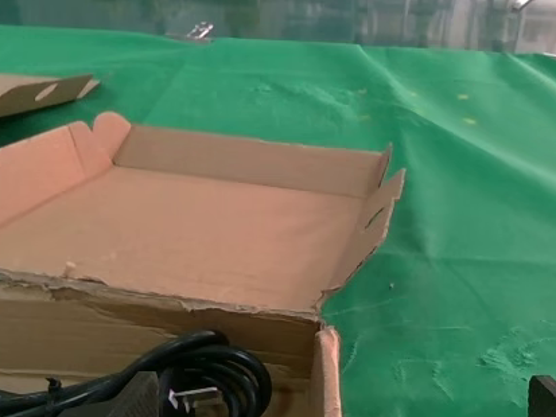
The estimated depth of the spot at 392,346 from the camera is 0.295 m.
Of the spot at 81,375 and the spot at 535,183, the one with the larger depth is the spot at 535,183.
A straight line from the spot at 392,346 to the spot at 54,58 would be 0.582 m long.
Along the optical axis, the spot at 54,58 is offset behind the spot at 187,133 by 0.206 m.
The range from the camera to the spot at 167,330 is 0.285 m.
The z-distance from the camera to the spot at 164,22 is 3.025 m.
